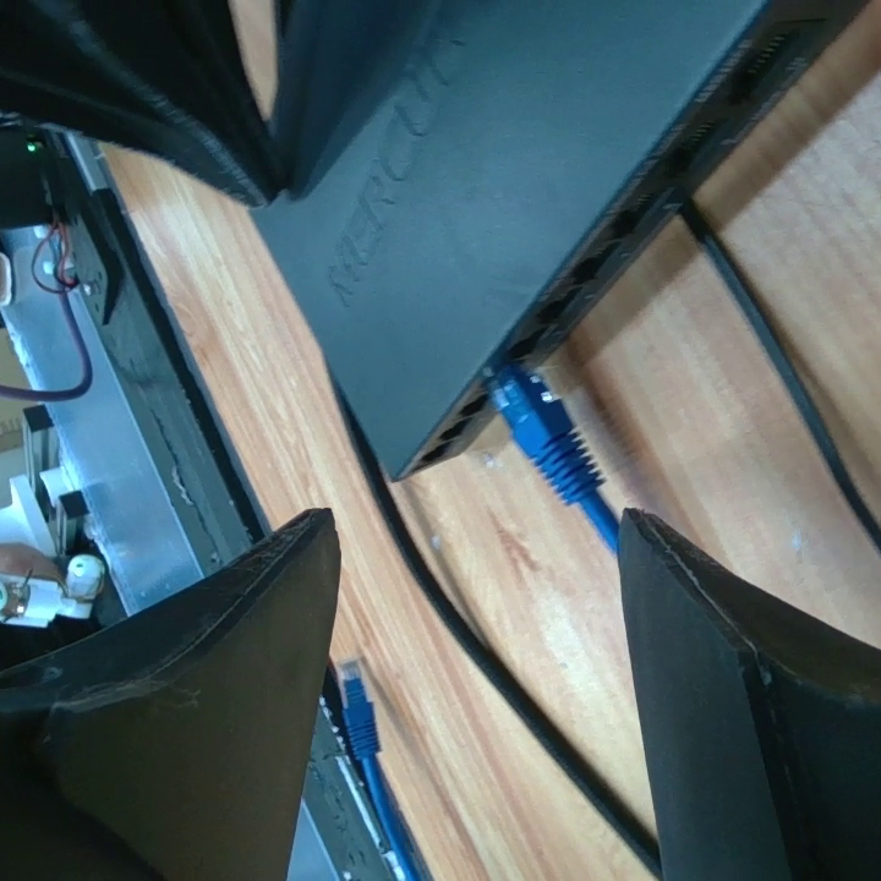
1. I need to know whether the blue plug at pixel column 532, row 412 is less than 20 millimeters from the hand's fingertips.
No.
